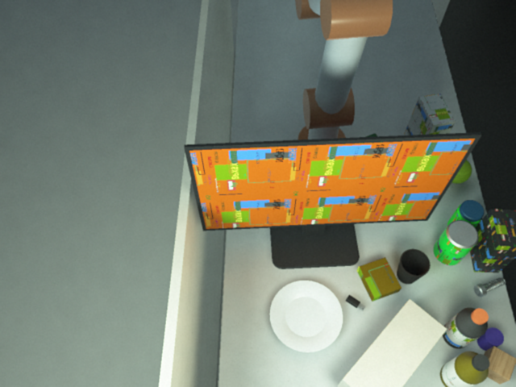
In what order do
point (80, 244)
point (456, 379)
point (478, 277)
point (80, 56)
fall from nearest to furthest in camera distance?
point (456, 379) → point (478, 277) → point (80, 244) → point (80, 56)

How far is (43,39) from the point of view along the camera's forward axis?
2618mm

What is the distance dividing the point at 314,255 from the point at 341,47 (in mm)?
509

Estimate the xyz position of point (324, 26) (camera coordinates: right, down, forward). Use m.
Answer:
(0.130, -0.327, 0.952)

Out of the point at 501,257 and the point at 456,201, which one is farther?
the point at 456,201

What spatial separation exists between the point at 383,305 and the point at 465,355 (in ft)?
0.737

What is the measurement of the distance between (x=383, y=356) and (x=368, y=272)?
21.9 cm

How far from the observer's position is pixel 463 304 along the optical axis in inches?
45.90

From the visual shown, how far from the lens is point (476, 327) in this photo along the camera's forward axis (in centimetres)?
101.2

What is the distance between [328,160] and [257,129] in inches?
20.54

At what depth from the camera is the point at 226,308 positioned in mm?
1164

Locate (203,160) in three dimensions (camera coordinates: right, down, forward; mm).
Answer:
(-104, -64, 931)

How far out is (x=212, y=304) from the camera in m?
1.572

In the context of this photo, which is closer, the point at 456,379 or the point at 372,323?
the point at 456,379

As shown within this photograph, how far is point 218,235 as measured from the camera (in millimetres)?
1780

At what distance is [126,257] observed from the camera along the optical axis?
196.6cm

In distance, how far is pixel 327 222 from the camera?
1.184 m
